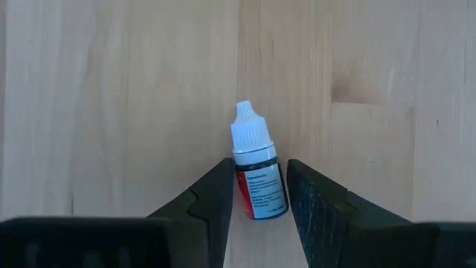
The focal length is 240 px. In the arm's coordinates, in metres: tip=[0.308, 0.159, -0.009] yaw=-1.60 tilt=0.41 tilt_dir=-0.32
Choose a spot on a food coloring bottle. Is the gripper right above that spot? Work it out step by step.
Food coloring bottle: pixel (256, 179)
Spot straight below the gripper: (260, 173)
Error right in the image: about -0.005 m
Error up in the image: about 0.001 m
Image right, in the arm's axes = (cos(yaw), sin(yaw)) = (cos(-1.60), sin(-1.60)) = (-0.029, -1.000)
Image up, in the arm's axes = (-sin(yaw), cos(yaw)) = (1.000, -0.029)
Move = error right * image right + error up * image up = -0.005 * (-0.029, -1.000) + 0.001 * (1.000, -0.029) = (0.001, 0.005) m
Goal = tip + move = (0.308, 0.159) + (0.001, 0.005) = (0.309, 0.164) m
Distance to move = sqrt(0.001^2 + 0.005^2) = 0.005 m
Lined up (within 0.02 m)? 0.005 < 0.02, so yes
